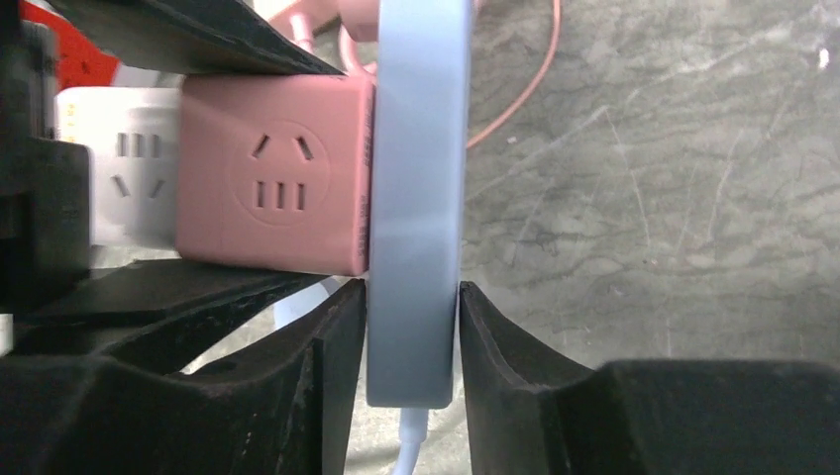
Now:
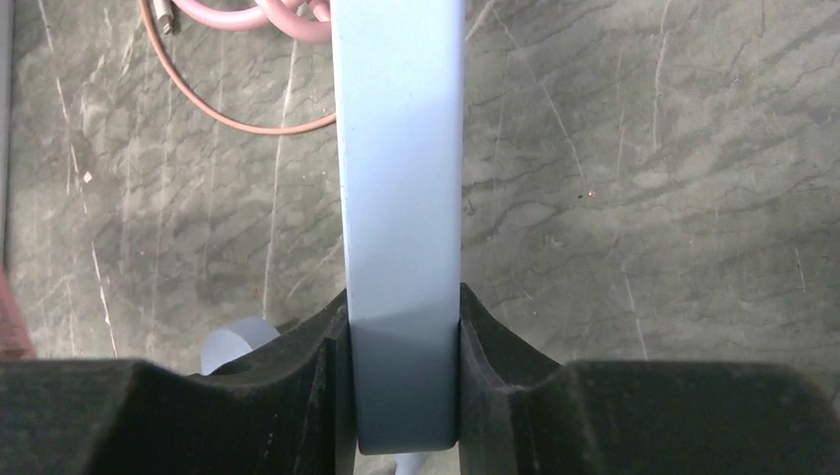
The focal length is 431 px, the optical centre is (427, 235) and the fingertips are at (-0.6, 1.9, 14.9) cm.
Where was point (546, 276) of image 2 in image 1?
[604, 316]
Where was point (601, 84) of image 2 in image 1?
[677, 184]
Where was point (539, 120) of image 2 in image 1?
[624, 198]
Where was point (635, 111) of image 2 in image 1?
[698, 209]
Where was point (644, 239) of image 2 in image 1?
[688, 304]
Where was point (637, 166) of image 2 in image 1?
[692, 249]
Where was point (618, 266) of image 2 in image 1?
[664, 320]
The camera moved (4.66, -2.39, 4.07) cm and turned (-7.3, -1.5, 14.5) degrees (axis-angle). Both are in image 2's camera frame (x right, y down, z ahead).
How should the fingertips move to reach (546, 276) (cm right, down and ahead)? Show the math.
Same point in image 1: (604, 316)
Lens distortion: small
Corrected for the turn = (604, 316) rotated by (7.3, 1.5, -14.5) degrees = (623, 213)
Parallax in x = 623 − 546 = 77 px
Pixels from centre = 623 − 427 = 196 px
Depth = (focal length × move right − pixels from centre × move ahead) / parallax = (431 × 4.66 − 196 × 4.07) / 77 = (2008.46 − 797.72) / 77 = 1210.74 / 77 = 15.7 cm
Right of the camera = (x − centre x) × depth / focal length = (546 − 427) × 15.7 / 431 = 4.3 cm
Down from the camera = (y − centre y) × depth / focal length = (276 − 235) × 15.7 / 431 = 1.5 cm
From the fingertips = (right, down, depth) − fingertips = (4.3, 1.5, 15.7) − (-0.6, 1.9, 14.9) = (4.9, -0.4, 0.8) cm
Is that point where the fingertips would close? maybe
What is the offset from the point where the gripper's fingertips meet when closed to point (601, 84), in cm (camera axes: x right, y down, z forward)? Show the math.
Same point in image 1: (677, 184)
Lens distortion: small
Corrected for the turn = (677, 184) rotated by (7.3, 1.5, -14.5) degrees = (672, 60)
Parallax in x = 672 − 601 = 71 px
Pixels from centre = 672 − 427 = 245 px
Depth = (focal length × move right − pixels from centre × move ahead) / parallax = (431 × 4.66 − 245 × 4.07) / 71 = (2008.46 − 997.15) / 71 = 1011.31 / 71 = 14.2 cm
Right of the camera = (x − centre x) × depth / focal length = (601 − 427) × 14.2 / 431 = 5.7 cm
Down from the camera = (y − centre y) × depth / focal length = (84 − 235) × 14.2 / 431 = -5.0 cm
From the fingertips = (right, down, depth) − fingertips = (5.7, -5.0, 14.2) − (-0.6, 1.9, 14.9) = (6.3, -6.9, -0.7) cm
Is that point where the fingertips would close? no
